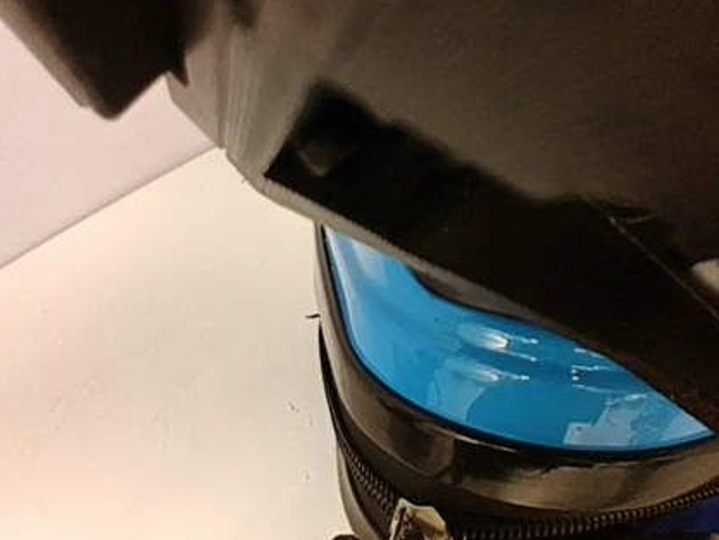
depth from camera for the spot at pixel (162, 492)
=> 11.5 in
In terms of distance from the camera, does the spot at pixel (321, 506) exceed the spot at pixel (183, 292)?
=> No
Camera-to-spot at pixel (12, 168) range?
=> 18.1 in
Along the viewing direction, how far away is the spot at pixel (216, 249)?
=> 18.6 in
The spot at pixel (73, 385) and the spot at pixel (90, 213): how much farther off is the second one?
=> 7.4 in
